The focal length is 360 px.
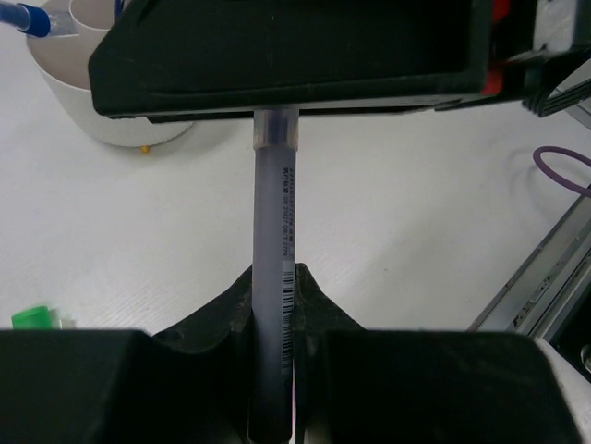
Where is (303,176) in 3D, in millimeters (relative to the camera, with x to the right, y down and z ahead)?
(12, -56, 392)

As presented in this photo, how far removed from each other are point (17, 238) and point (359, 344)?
38.9cm

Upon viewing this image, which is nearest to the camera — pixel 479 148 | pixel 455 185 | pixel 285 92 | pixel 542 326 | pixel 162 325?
pixel 285 92

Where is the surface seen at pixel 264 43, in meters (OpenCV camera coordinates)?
(-0.005, -0.037, 0.071)

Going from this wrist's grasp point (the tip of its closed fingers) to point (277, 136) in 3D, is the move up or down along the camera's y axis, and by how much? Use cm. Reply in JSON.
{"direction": "up", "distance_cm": 4.0}

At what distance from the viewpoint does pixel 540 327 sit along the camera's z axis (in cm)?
35.3

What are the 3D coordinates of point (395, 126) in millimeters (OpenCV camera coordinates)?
(126, -123, 438)

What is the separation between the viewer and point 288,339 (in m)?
0.091

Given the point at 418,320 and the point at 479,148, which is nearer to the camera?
the point at 418,320

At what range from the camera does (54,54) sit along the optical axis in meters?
0.307

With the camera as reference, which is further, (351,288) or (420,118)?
(420,118)

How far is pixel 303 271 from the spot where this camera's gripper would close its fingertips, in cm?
2.3

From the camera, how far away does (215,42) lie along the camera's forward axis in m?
0.072

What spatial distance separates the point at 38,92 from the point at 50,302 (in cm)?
24.1

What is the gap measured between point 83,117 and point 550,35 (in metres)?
0.351

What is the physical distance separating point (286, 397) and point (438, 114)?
0.451 metres

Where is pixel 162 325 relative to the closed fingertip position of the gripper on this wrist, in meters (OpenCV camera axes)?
(-0.106, 0.067, 0.161)

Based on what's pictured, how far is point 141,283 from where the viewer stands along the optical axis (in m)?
0.323

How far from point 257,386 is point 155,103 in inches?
2.76

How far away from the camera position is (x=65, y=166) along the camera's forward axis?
0.361 metres

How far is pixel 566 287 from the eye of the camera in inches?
14.77

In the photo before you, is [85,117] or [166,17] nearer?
[166,17]

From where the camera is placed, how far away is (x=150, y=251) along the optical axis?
1.102 ft

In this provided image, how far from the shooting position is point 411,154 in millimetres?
423

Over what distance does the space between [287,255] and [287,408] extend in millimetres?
38

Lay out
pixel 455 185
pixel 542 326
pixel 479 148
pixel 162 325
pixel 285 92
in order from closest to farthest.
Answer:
pixel 285 92 → pixel 162 325 → pixel 542 326 → pixel 455 185 → pixel 479 148

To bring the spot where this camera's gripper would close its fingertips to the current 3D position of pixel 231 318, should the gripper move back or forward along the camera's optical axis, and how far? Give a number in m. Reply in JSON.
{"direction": "back", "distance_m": 0.063}
